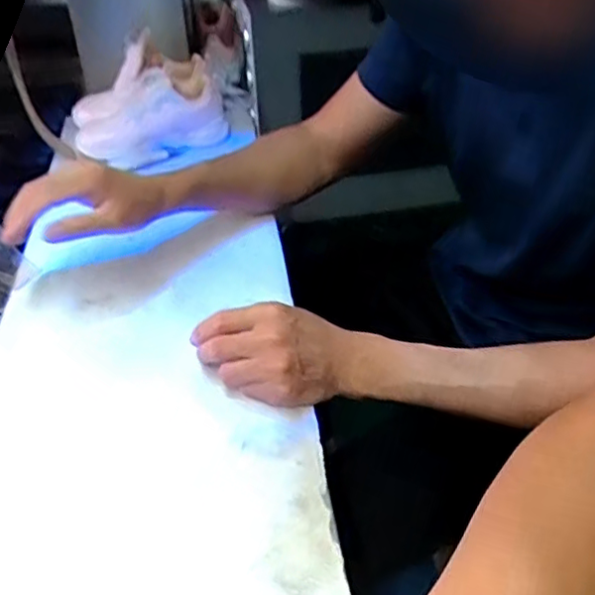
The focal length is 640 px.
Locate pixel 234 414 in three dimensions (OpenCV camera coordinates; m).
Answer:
(-0.054, 0.099, 0.543)

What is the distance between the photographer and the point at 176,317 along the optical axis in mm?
649

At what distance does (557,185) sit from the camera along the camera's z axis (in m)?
0.613

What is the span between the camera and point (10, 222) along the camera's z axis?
0.584m

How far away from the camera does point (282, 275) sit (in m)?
0.690

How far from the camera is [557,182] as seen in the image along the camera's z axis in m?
0.604

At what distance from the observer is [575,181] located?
60.3cm

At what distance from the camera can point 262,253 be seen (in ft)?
2.323

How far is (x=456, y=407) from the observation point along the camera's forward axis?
0.537 meters

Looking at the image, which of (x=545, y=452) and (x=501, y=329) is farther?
(x=501, y=329)

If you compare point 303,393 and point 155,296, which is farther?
point 155,296

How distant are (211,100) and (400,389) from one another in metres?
0.554

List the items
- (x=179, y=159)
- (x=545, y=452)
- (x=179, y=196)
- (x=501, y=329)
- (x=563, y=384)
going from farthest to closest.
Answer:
(x=179, y=159) → (x=501, y=329) → (x=179, y=196) → (x=563, y=384) → (x=545, y=452)

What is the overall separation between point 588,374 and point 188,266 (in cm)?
41.1

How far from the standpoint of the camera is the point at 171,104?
87.9 centimetres

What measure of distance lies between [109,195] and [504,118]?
36.3 centimetres

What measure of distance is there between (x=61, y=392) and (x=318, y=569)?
0.281 meters

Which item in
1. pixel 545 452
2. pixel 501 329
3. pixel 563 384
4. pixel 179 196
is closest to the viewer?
pixel 545 452

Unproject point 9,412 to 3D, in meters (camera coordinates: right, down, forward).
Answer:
(-0.250, 0.099, 0.553)

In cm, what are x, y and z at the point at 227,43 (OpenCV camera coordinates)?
(-11.5, -41.9, 105.2)

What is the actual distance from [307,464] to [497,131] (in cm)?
32.9

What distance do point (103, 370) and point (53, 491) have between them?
12.6cm

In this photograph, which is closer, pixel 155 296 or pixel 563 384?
pixel 563 384
